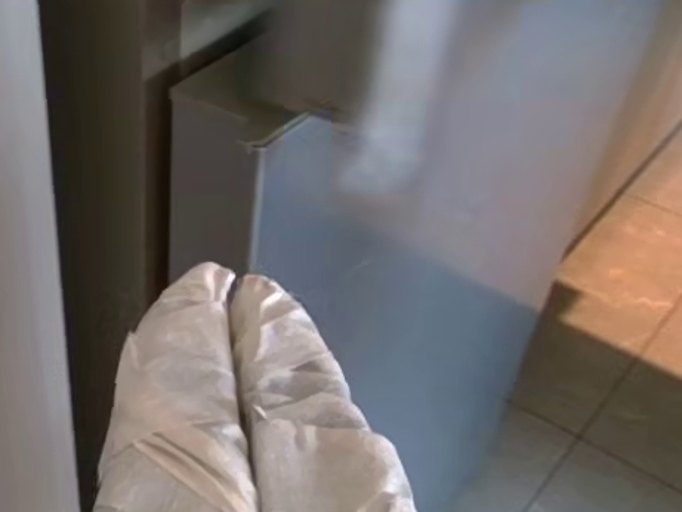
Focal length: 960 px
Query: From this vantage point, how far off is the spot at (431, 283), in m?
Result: About 0.690 m from the camera.
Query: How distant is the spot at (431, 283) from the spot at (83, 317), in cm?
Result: Just about 28.5 cm.
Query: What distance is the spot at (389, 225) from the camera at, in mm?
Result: Depth: 561 mm.
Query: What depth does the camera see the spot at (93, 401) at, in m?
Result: About 0.499 m from the camera.
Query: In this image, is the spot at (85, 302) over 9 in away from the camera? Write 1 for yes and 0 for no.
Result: 1
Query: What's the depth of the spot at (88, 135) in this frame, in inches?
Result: About 16.4 in from the camera.
